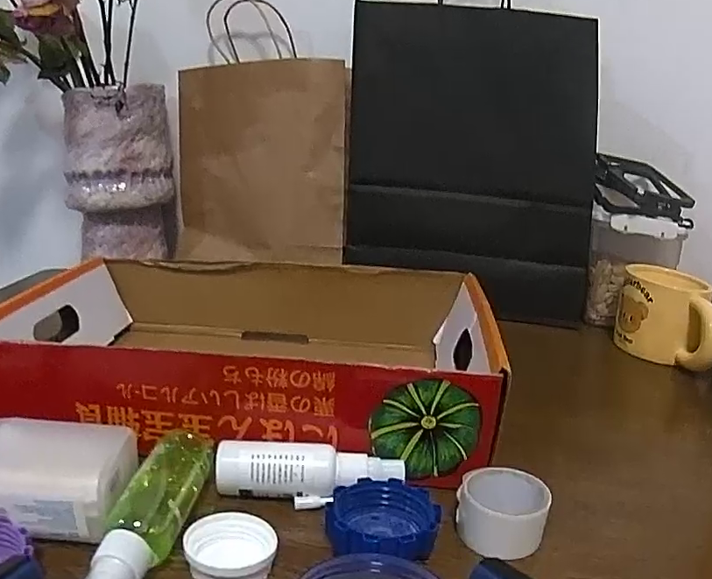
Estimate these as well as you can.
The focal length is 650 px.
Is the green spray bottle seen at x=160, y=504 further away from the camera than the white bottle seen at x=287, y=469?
nope

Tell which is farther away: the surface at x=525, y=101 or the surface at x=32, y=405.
surface at x=525, y=101

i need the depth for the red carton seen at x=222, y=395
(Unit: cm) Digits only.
33.9

